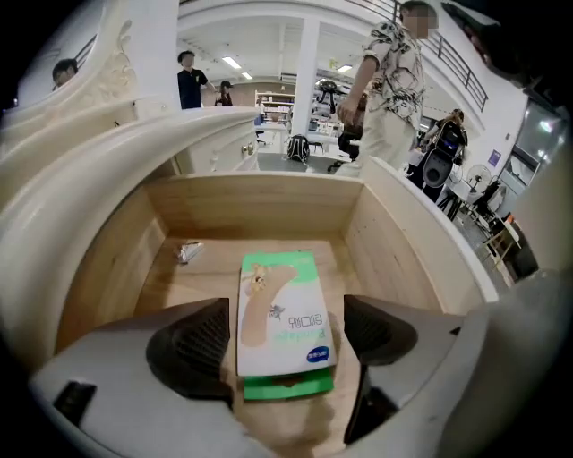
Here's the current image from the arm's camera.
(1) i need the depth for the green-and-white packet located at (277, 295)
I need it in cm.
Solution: ~9.0 centimetres
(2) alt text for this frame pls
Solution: Wide-angle view of a gripper reaching into an open wooden drawer, with people standing in a bright room behind.
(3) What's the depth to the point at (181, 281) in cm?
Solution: ~11.6 centimetres
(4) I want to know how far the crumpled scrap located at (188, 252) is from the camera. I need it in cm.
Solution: ~13.5 centimetres
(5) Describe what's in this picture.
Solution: Two gripper fingers reach into an open drawer holding a small box and a little crumpled scrap, while several people stand around a large white room in the background.
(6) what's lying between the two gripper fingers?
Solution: a green and white box
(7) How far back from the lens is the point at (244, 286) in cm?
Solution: ~9.3 centimetres
